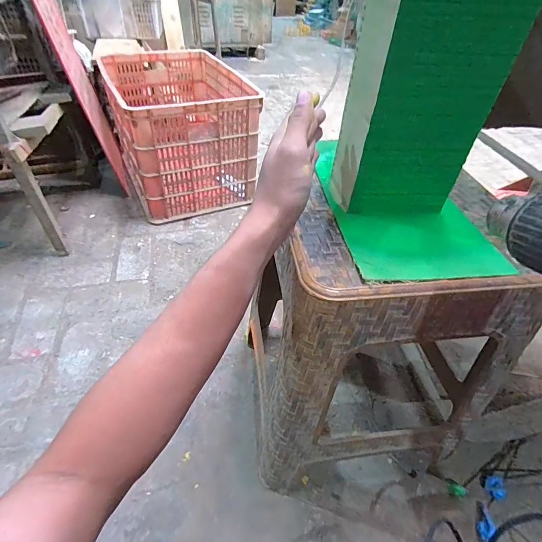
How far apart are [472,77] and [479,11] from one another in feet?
0.162

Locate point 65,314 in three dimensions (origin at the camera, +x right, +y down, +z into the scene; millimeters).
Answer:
(-529, 112, 856)

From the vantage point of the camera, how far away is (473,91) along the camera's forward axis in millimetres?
306

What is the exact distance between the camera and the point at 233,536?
0.535 metres

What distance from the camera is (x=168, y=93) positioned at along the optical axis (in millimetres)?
1476

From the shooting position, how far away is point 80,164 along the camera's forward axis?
1.336 m

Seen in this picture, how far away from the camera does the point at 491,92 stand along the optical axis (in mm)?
306

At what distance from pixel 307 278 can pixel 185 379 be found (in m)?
0.137

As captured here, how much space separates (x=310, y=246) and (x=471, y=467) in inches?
23.00

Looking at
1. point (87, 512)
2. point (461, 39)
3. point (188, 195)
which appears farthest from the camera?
point (188, 195)

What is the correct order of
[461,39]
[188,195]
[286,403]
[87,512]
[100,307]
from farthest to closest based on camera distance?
[188,195]
[100,307]
[286,403]
[461,39]
[87,512]

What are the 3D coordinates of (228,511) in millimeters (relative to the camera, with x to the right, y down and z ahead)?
(-71, 404, 556)

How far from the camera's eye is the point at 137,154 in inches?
39.60

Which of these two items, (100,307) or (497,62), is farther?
(100,307)

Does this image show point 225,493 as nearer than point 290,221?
No

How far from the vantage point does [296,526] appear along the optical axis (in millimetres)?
549

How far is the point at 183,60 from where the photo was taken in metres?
1.410

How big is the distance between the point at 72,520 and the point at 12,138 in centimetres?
89.7

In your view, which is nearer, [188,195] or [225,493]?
[225,493]

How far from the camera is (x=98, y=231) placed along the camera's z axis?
1099 mm

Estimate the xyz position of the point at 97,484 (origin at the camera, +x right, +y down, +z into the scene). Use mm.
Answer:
(-123, 151, 235)

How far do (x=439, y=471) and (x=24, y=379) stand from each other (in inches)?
34.16

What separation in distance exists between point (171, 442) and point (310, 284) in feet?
1.674
